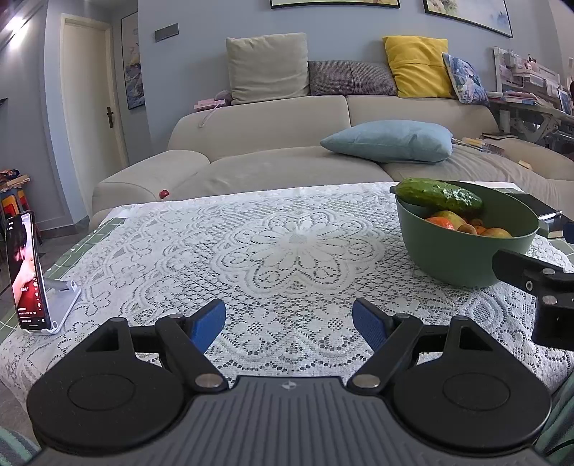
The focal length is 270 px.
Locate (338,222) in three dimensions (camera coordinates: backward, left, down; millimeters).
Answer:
(-451, -85, -28)

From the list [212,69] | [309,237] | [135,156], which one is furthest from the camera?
[135,156]

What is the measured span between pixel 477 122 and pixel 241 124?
1371mm

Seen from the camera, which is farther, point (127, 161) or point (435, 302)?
point (127, 161)

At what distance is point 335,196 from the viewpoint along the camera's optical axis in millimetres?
567

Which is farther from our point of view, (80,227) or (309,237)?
(80,227)

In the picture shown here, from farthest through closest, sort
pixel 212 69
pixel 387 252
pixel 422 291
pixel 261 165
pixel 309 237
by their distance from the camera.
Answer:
pixel 212 69, pixel 261 165, pixel 309 237, pixel 387 252, pixel 422 291

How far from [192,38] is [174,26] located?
0.598ft

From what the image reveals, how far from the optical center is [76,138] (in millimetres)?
1769

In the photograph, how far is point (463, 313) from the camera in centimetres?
22.7

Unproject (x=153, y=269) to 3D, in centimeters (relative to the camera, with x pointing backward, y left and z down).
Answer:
(-37.3, 20.6, 4.7)

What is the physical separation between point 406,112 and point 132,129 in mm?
2693

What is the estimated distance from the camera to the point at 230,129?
4.248ft

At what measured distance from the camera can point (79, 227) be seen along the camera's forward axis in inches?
71.79

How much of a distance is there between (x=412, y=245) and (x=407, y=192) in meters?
0.067

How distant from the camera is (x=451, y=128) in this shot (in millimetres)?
1208

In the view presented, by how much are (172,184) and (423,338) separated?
0.992 meters

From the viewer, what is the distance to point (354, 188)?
60.6 cm

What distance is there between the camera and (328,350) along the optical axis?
8.67 inches

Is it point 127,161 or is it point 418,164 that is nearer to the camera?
point 418,164

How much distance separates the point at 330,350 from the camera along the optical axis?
220 mm

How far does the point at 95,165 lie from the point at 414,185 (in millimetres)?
2852

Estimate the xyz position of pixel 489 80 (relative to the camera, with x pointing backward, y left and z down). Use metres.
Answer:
(-1.198, -1.389, -1.094)
